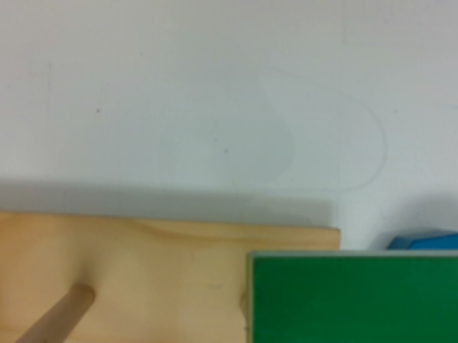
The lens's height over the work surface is 343 mm.
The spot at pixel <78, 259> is 21 mm above the work surface.
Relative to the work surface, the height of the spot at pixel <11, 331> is 21 mm.
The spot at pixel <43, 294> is 21 mm above the work surface.
